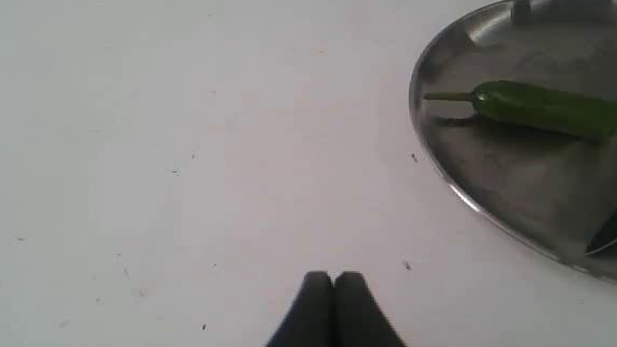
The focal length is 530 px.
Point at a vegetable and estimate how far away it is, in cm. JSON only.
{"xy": [588, 118], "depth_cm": 30.9}
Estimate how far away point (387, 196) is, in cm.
28.8
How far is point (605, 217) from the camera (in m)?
0.274
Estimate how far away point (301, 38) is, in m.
0.404
